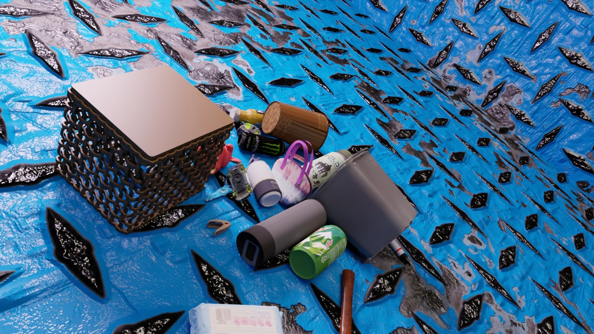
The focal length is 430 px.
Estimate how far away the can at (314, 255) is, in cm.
100.2
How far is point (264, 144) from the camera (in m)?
1.203
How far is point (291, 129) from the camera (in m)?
1.224
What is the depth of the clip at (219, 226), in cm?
95.8
